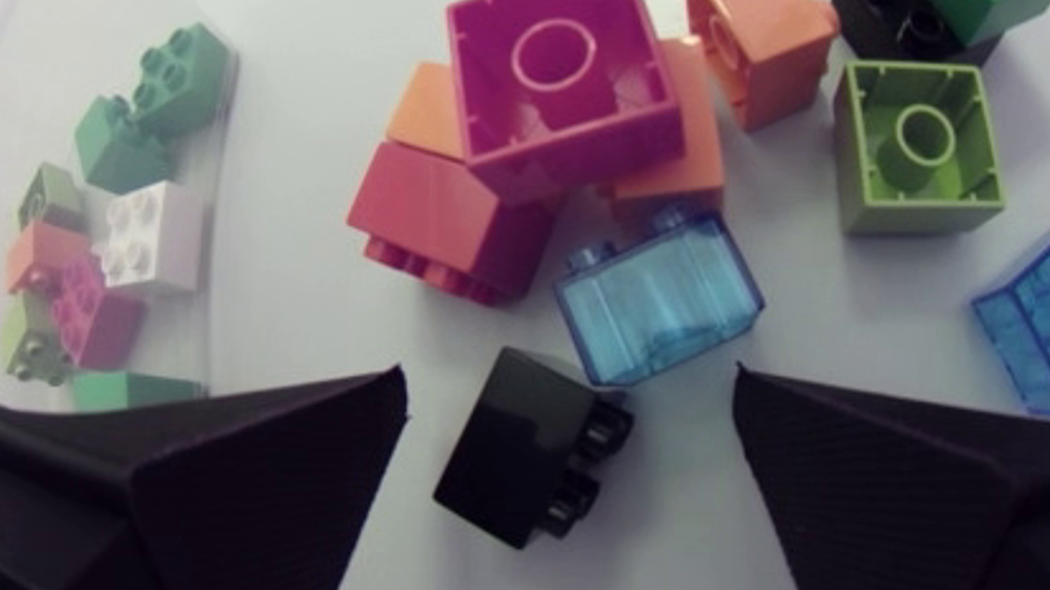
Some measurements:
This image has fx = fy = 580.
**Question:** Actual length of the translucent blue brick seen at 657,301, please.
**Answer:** About 3.2 cm

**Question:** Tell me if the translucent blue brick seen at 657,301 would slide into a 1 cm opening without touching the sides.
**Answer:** No

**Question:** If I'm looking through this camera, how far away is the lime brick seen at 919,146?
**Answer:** About 10.6 cm

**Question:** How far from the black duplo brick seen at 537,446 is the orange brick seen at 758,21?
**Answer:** About 8.7 cm

